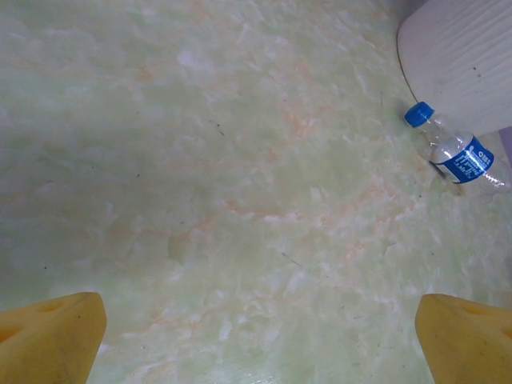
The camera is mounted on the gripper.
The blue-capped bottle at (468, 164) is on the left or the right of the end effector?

right

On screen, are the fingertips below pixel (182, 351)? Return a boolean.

False

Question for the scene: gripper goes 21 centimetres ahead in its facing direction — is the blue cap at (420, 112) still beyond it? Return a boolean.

True

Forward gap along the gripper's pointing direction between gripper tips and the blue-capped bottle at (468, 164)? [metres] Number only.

0.290

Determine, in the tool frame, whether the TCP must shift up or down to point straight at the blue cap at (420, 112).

down

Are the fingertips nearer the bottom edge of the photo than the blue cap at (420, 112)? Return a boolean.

True

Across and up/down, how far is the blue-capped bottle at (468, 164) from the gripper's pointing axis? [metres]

0.257 to the right and 0.086 down

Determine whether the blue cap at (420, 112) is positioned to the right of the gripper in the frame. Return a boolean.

True

